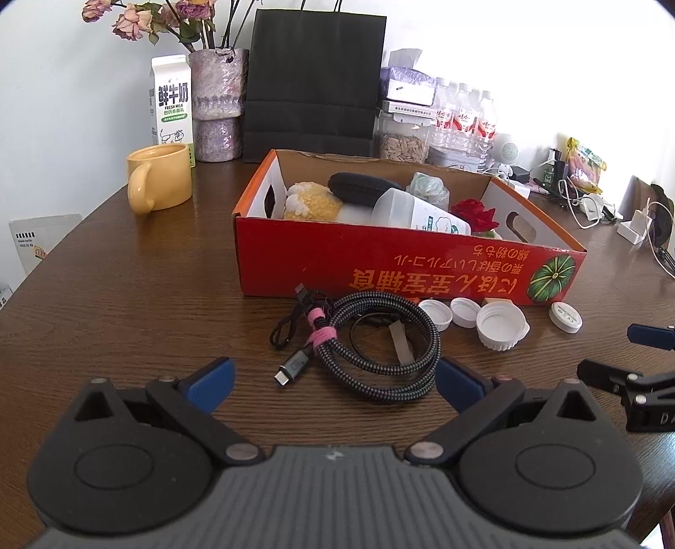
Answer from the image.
Operator: Quick one: depth of the tabletop at (126, 304)?
Robot: approximately 22.8 centimetres
Operator: How far back from the lens is the dark pouch at (362, 188)?
Robot: approximately 28.1 centimetres
Operator: For this image, is the camera closer to the red rose at (474, 213) or not, when compared with the white bottle at (417, 210)? (Y/N)
Robot: N
Operator: At what distance from the camera does the yellow mug at (157, 181) appear?
Robot: approximately 35.6 centimetres
